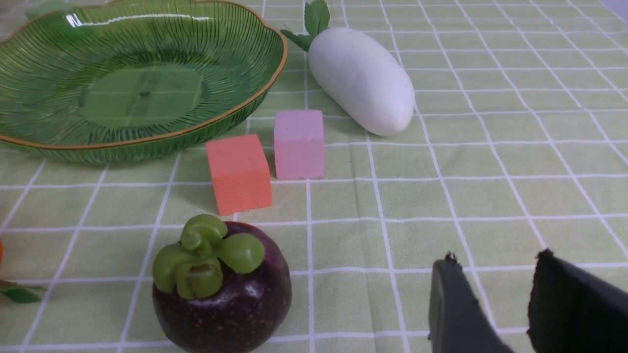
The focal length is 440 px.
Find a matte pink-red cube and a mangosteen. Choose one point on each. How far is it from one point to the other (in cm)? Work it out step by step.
Matte pink-red cube: pixel (300, 130), depth ≈ 29.8 cm
Mangosteen: pixel (221, 272), depth ≈ 19.2 cm
Gap across the image ≈ 7.9 cm
Depth gap = 29.8 − 19.2 = 10.6 cm
Distance = √(gap across the image² + depth gap²) = √(7.9² + 10.6²) = 13.2 cm
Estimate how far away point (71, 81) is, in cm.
39.7
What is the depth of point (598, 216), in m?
0.293
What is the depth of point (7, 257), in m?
0.264
